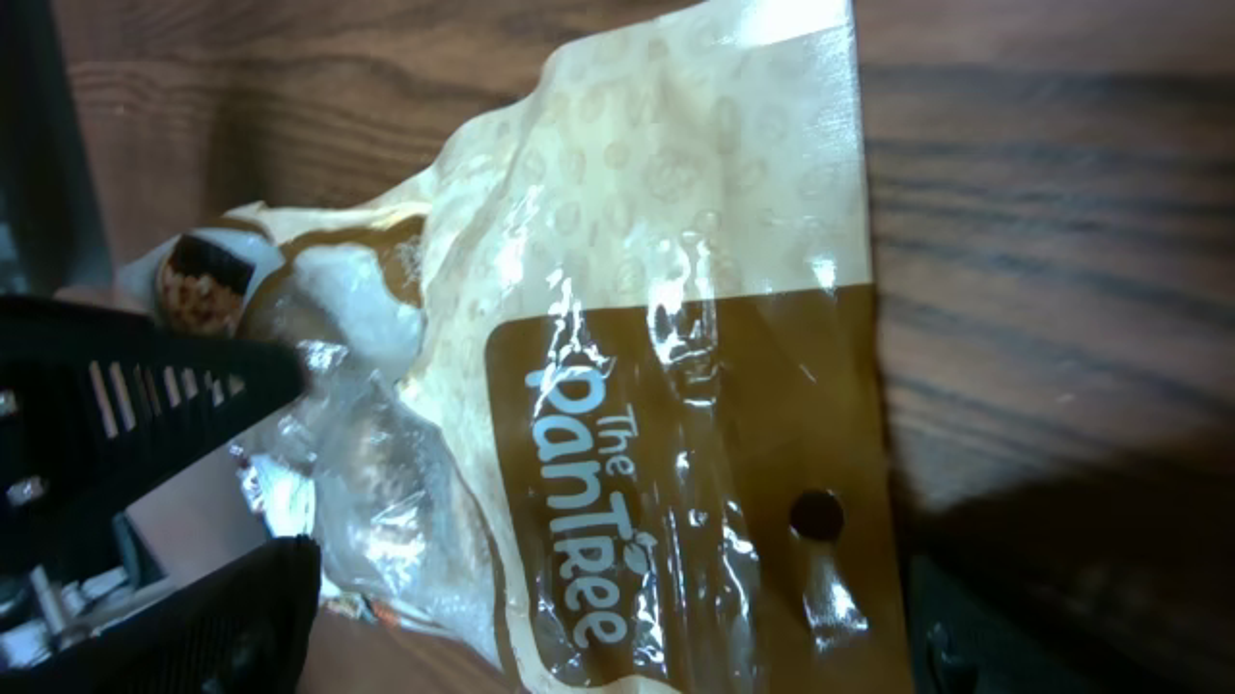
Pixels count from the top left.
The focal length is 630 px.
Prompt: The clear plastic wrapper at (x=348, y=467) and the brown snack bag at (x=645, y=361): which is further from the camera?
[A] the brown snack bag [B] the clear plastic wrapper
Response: B

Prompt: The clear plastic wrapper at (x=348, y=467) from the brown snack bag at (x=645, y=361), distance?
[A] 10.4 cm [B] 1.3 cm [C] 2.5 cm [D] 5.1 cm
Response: A

